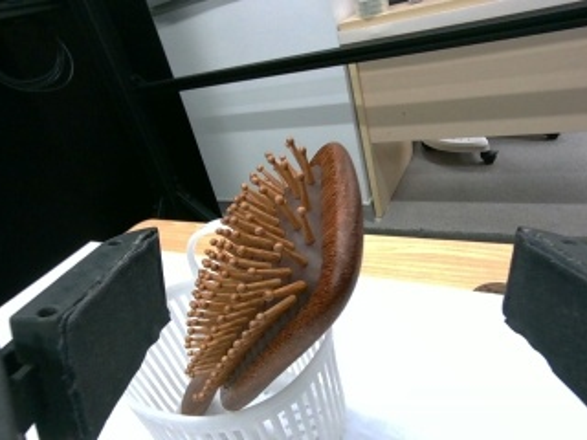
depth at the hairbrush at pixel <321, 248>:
0.13 metres
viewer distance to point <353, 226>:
0.13 metres
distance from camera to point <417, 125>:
1.34 metres
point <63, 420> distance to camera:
0.07 metres
